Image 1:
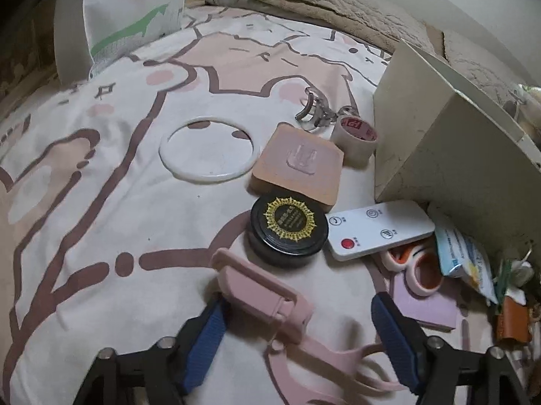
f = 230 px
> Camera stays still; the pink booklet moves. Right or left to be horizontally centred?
Left
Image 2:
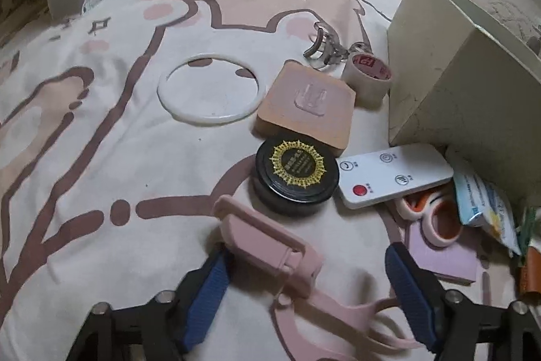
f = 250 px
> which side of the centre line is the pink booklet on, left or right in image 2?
Right
